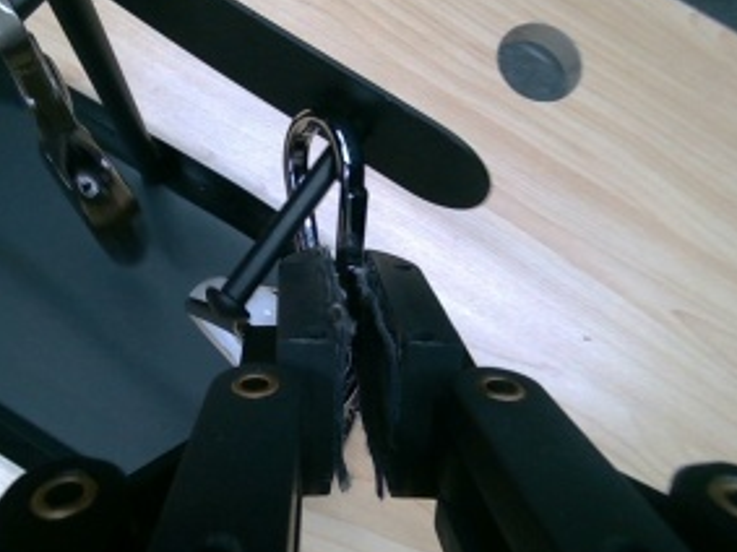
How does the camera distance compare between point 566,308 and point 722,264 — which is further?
point 722,264

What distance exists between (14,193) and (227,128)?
114 mm

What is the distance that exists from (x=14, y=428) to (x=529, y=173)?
0.29 meters

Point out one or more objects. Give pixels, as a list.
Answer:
- end peg [274,246]
- metal key ring [329,162]

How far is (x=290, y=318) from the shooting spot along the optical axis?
84 mm

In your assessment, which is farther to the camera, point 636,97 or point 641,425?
point 636,97

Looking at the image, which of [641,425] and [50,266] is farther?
[641,425]

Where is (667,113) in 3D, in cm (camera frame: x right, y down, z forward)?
(16.9, -9.3, 34.6)

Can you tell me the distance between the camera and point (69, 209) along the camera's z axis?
26.9 cm

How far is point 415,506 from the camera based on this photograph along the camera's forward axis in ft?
0.91

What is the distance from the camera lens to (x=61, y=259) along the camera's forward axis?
26.4 cm

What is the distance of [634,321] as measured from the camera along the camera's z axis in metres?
0.32

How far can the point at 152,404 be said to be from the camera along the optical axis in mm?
260

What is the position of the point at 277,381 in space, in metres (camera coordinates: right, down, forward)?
(-0.012, 0.014, 0.073)

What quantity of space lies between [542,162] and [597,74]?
0.217 ft

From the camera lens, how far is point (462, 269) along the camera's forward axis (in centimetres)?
30.6

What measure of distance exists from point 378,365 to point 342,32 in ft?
0.91

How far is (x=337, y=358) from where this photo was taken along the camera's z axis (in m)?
0.08
